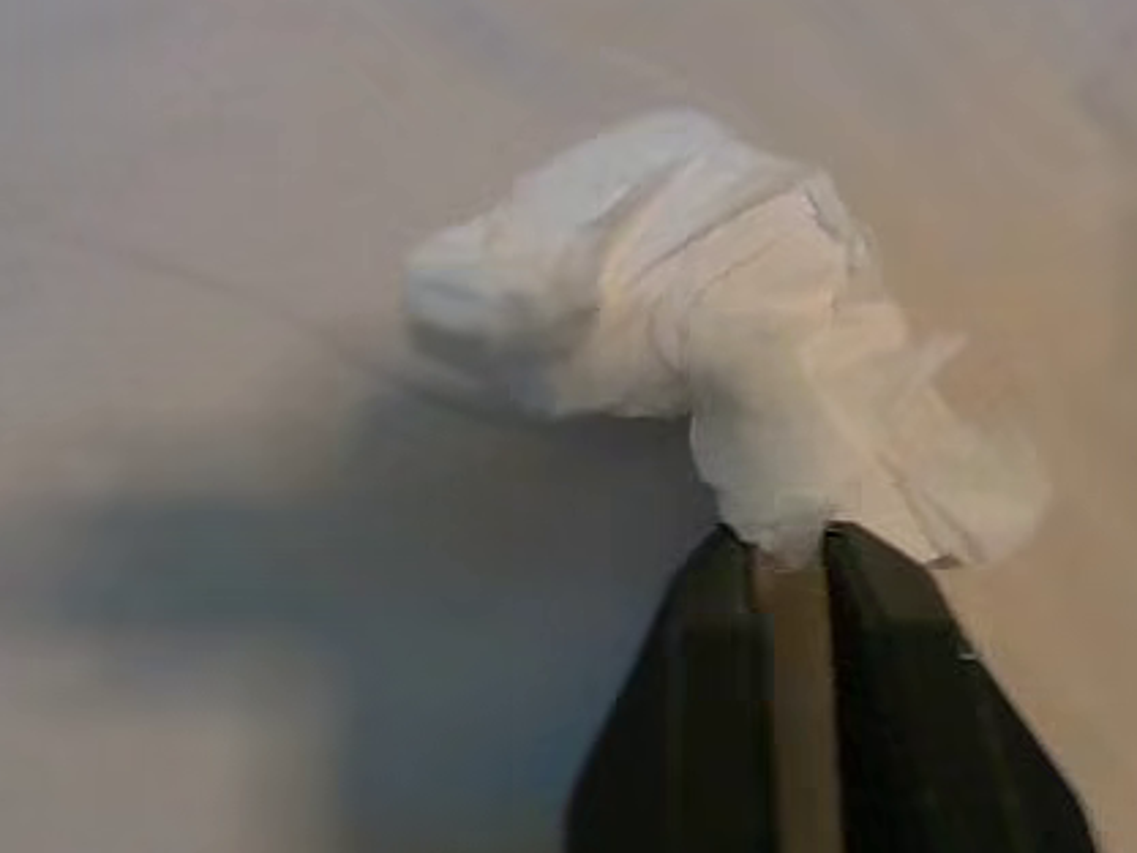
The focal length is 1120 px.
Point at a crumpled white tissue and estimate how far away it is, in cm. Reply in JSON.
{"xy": [693, 317], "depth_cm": 9.7}
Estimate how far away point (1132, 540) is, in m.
0.114
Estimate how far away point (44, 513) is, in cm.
10.3
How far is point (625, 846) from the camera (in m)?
0.065
